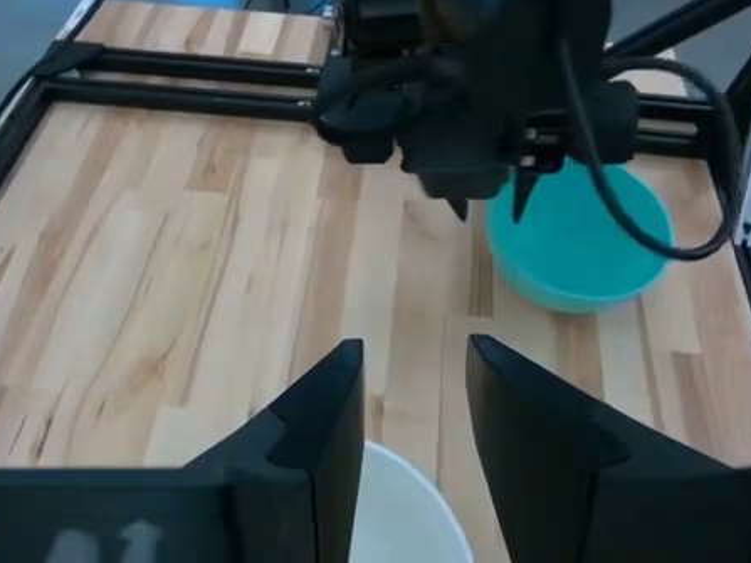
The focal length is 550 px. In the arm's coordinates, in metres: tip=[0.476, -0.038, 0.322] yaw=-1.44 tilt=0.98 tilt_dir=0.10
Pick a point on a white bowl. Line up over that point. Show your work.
White bowl: at (409, 530)
Where the gripper would land: (370, 540)
Offset right in the image ≈ 0.019 m
Offset up in the image ≈ 0.002 m
Image right, in the arm's axes = (cos(yaw), sin(yaw)) = (cos(-1.44), sin(-1.44)) = (0.130, -0.991)
Image up, in the arm's axes = (-sin(yaw), cos(yaw)) = (0.991, 0.130)
Move = offset right × image right + offset up × image up = 0.019 × (0.130, -0.991) + 0.002 × (0.991, 0.130) = (0.004, -0.019) m
Goal = tip + move = (0.476, -0.038) + (0.004, -0.019) = (0.480, -0.057) m
Length of the move = √(0.004² + (-0.019)²) = 0.019 m
Lined up before the move (within 0.02 m)? 0.019 < 0.02, so yes
